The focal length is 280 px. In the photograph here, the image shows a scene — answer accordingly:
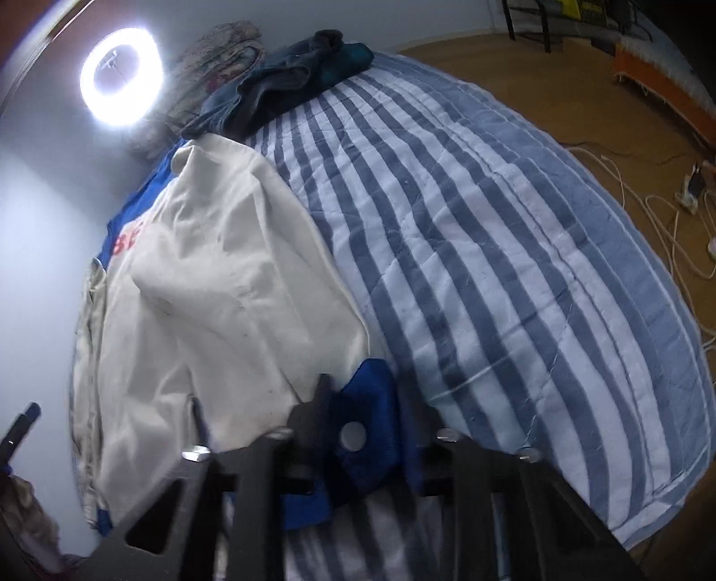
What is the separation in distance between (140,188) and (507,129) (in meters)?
0.795

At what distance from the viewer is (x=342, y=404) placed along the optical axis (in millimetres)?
119

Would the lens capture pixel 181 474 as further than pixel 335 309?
No

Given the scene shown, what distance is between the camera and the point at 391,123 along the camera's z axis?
209 millimetres

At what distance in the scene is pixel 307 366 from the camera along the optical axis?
132 millimetres

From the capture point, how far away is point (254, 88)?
1.023ft

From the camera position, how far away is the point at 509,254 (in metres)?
0.133

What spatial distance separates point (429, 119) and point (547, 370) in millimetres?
214

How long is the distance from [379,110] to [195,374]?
282mm

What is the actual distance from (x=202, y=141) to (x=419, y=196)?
0.371 metres

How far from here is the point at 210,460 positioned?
2.55 inches

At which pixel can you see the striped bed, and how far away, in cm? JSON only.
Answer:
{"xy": [514, 267], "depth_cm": 12.8}

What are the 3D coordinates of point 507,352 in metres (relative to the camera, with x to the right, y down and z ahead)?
(0.068, 0.020, 0.113)

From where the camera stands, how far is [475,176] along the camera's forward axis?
0.161 m

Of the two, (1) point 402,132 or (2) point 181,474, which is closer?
(2) point 181,474

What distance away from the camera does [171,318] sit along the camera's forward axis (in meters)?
0.192

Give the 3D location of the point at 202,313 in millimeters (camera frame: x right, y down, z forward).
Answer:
(-103, 3, 161)

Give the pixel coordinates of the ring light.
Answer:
[120,75]

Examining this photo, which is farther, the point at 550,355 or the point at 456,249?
the point at 456,249
